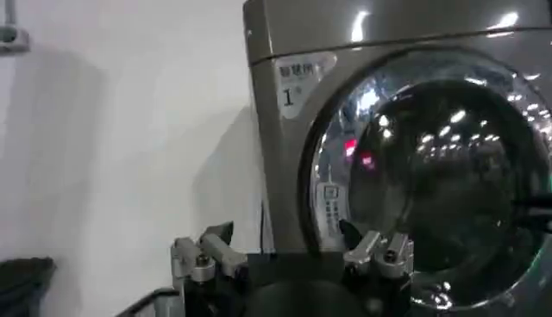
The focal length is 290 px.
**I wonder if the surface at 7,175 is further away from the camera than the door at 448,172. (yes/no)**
Yes.

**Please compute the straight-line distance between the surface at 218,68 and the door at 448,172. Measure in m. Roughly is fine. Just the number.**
1.1

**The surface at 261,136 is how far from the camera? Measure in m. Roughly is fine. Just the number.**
0.6

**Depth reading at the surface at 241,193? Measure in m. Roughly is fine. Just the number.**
1.3

